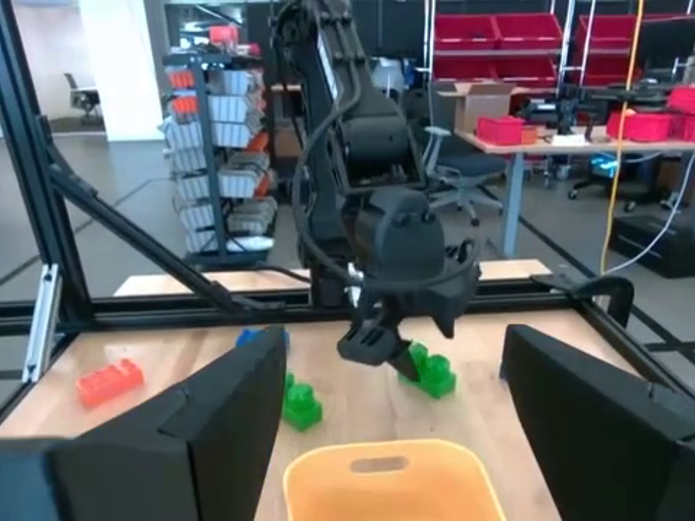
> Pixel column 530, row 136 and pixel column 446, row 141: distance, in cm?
About 106 cm apart.
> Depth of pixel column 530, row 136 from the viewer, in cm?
Looks like 244 cm.
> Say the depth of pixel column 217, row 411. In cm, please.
Its depth is about 7 cm.
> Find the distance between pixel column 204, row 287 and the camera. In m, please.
About 0.64 m from the camera.
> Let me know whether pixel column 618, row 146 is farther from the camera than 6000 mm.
No.
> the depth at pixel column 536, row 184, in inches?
The depth is 178 in.
